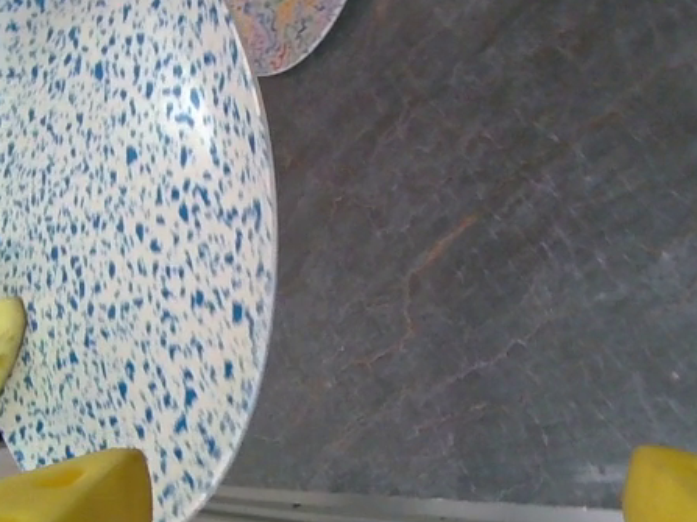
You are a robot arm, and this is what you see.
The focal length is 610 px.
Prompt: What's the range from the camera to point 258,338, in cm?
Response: roughly 18.8 cm

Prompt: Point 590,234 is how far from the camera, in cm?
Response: roughly 33.9 cm

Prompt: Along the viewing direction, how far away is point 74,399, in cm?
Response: roughly 28.2 cm

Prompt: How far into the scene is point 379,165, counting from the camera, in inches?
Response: roughly 17.8 in

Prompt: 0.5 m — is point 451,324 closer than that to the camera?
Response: yes

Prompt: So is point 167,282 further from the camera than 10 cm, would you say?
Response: yes

